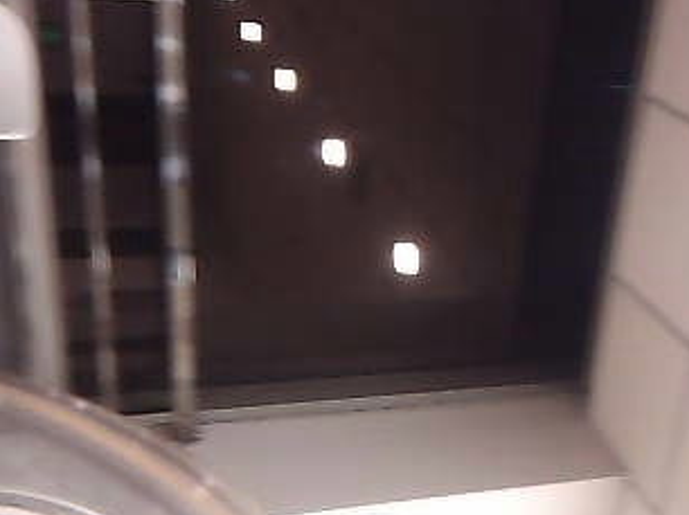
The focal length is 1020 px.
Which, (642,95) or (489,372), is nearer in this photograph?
(642,95)

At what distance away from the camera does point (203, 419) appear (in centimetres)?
338.0

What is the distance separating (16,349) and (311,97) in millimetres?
1181

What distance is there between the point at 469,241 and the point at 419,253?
6.83 inches

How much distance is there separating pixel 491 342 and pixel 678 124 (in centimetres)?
114.5

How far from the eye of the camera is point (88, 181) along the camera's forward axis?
317.0cm

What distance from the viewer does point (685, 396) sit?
269.5 cm

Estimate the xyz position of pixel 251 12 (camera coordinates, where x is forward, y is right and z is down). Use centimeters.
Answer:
(307.5, -26.0, -70.1)

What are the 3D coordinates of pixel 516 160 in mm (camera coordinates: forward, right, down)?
(3361, 566, -321)

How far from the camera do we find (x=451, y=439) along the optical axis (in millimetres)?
3277

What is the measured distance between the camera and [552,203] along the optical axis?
334.6 cm

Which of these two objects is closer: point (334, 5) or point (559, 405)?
point (334, 5)

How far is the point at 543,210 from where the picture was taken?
3380 millimetres

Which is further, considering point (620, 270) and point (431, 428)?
point (431, 428)

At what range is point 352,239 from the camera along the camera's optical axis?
336.6 centimetres

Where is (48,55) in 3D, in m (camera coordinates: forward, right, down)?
(3.048, -0.811, -0.557)

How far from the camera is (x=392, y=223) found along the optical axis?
3.370 meters

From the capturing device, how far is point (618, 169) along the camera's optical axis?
10.140ft

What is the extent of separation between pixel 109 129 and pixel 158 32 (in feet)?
1.040

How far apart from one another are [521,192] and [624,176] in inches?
18.10

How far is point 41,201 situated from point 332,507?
1.218m
